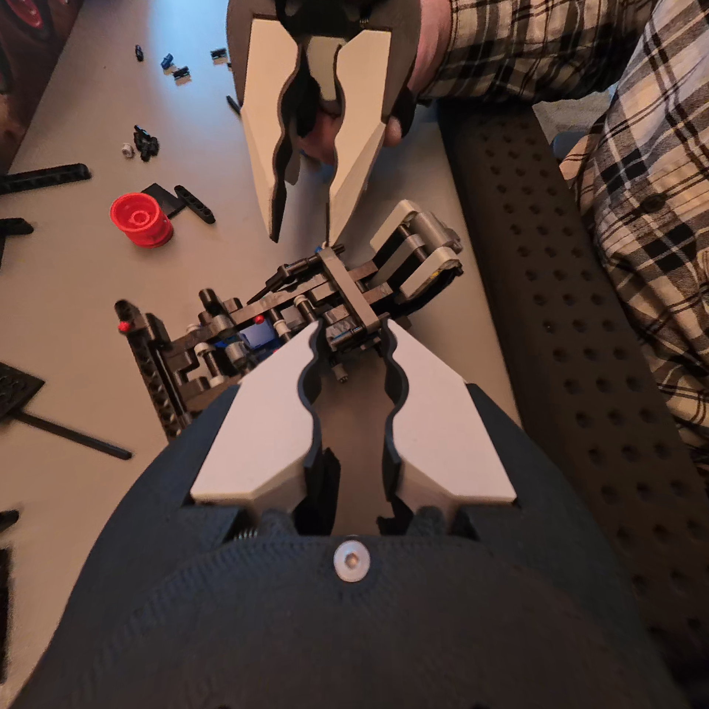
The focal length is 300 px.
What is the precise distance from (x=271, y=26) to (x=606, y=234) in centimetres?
25.1

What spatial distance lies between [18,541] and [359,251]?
0.265 metres

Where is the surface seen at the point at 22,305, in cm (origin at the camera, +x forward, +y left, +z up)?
(19.3, 21.5, 3.2)

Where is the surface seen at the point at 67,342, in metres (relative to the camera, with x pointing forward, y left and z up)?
(0.189, 0.182, 0.008)

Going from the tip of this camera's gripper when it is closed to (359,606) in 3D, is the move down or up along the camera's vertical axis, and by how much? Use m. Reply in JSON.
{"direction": "down", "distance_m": 0.053}

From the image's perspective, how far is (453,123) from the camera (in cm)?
28.7

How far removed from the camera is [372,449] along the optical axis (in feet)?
0.615

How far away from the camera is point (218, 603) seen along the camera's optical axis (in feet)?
0.146

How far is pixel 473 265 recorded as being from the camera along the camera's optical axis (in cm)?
24.9

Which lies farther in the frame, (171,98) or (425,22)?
(171,98)

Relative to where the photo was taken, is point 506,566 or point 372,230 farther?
point 372,230

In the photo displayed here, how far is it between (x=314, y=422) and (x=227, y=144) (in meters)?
0.293

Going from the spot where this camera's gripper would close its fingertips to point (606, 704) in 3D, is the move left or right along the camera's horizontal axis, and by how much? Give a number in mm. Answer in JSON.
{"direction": "right", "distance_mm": 31}

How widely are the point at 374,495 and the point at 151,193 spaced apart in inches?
10.87

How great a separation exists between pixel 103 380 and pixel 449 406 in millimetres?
206

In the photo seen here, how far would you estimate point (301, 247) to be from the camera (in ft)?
0.770

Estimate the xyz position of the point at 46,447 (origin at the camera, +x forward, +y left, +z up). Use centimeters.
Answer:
(16.7, 17.3, -5.2)

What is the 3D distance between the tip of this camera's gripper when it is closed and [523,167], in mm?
243

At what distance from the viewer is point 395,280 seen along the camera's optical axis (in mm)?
163

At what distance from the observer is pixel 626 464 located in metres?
0.181

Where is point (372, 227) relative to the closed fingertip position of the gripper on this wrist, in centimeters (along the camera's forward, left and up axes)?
(9.9, -1.5, 9.1)

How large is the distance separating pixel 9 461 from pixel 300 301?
18.2cm

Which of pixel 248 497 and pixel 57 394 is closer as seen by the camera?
pixel 248 497

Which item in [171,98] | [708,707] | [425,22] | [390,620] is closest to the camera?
[390,620]

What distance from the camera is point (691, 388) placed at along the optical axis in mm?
214

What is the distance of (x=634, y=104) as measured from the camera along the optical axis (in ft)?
0.702

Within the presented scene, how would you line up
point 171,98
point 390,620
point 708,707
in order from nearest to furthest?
point 390,620
point 708,707
point 171,98
